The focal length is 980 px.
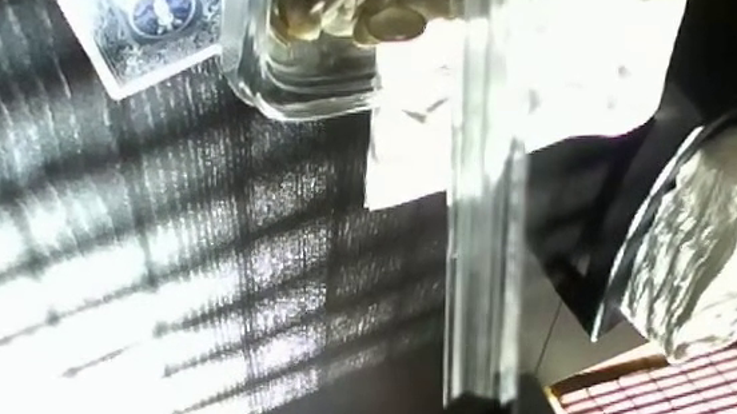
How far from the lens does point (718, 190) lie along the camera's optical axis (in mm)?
549

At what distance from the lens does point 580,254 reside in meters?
0.668

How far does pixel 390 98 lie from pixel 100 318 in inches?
7.12

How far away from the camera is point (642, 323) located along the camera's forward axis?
663 millimetres

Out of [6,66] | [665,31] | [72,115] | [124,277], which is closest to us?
[6,66]

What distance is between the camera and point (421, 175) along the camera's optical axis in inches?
19.73

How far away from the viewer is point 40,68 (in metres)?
0.353

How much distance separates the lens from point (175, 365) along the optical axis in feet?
1.781

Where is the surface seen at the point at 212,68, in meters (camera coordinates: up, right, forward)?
(0.054, -0.062, 0.392)

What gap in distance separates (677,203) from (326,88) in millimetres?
308

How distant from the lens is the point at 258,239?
0.489m

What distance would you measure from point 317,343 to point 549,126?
0.191 meters

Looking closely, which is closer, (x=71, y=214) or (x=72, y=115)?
(x=72, y=115)

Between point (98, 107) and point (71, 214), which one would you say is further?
point (71, 214)

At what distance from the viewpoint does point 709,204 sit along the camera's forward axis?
1.839ft

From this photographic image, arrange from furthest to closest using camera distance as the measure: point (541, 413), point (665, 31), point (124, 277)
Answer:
point (665, 31) > point (124, 277) > point (541, 413)

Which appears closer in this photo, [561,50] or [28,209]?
[28,209]

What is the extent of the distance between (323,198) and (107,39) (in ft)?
0.520

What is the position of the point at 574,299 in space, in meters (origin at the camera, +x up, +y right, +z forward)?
(-0.066, 0.144, 0.690)

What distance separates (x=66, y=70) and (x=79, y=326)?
161 mm

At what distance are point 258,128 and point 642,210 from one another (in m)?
0.263

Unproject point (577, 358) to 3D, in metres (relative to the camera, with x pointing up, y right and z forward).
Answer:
(-0.128, 0.176, 0.828)

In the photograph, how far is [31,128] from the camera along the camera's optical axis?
37.1cm
